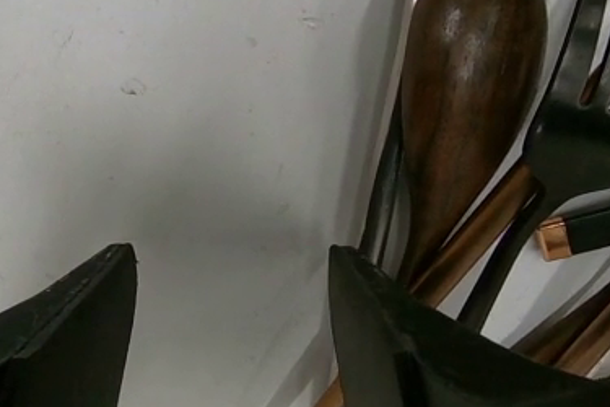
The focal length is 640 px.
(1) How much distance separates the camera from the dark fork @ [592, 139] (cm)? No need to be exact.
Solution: 12 cm
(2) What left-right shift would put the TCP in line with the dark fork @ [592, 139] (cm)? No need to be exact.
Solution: 7 cm right
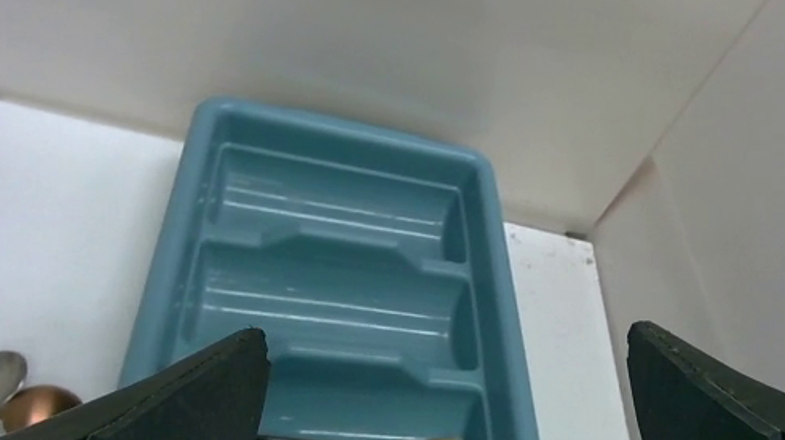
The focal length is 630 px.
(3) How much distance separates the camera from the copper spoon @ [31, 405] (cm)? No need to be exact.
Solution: 44 cm
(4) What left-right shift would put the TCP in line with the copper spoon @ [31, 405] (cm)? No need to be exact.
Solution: 31 cm left
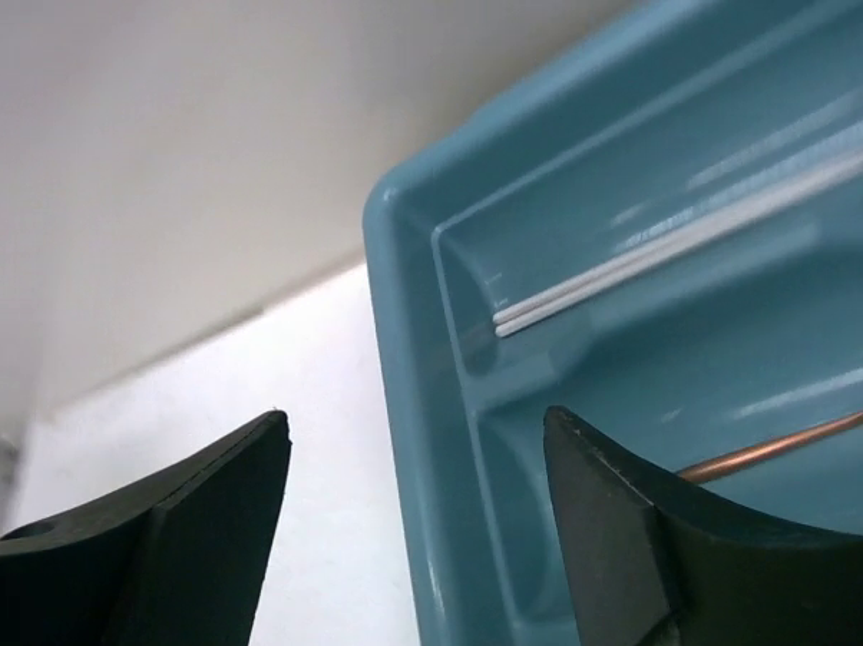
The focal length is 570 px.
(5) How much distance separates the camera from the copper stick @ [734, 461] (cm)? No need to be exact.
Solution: 25 cm
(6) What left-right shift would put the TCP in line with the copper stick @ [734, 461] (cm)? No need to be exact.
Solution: 14 cm right
